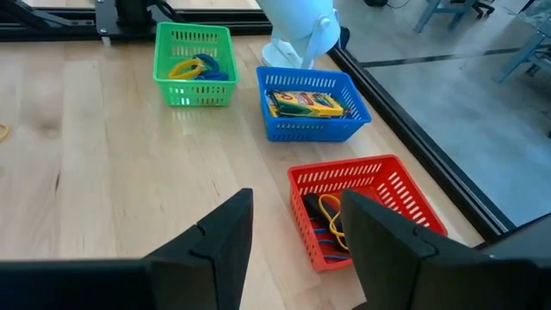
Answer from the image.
The red basket at pixel (376, 180) lies ahead of the gripper tips, along the gripper axis, by 24.4 centimetres.
The lateral move that lines the hand up with the crayon box at pixel (310, 103) is 4.3 centimetres to the right.
Counting only the direction the gripper points, the crayon box at pixel (310, 103) is ahead of the jaw tips by 32.2 centimetres.
